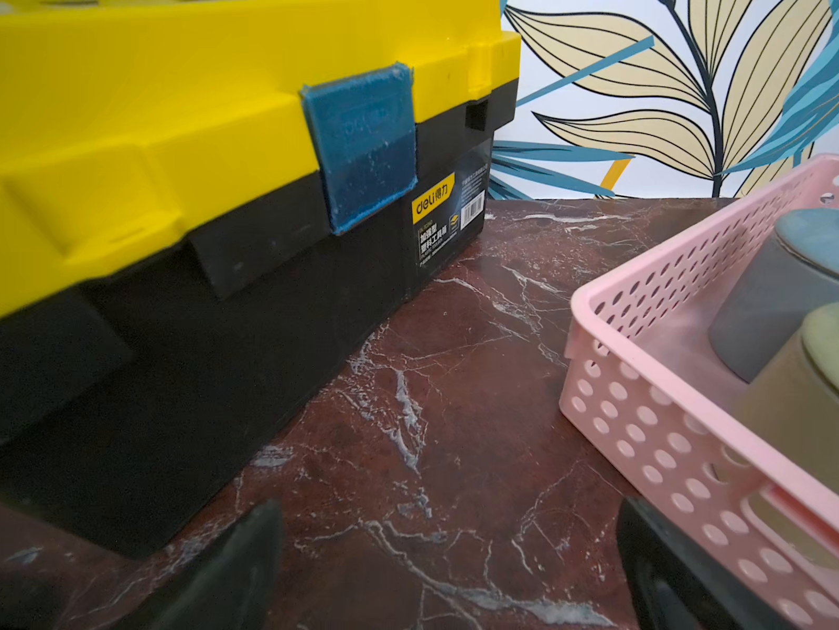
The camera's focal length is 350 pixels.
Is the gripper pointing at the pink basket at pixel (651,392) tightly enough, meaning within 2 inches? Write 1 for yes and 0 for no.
0
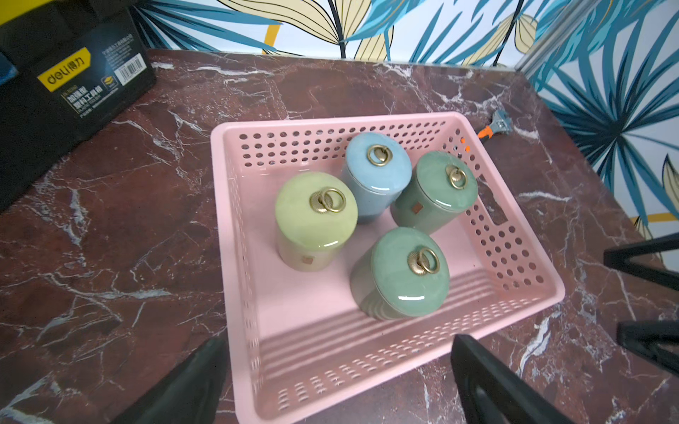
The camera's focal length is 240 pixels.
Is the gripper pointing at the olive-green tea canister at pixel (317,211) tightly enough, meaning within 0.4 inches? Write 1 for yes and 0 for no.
0
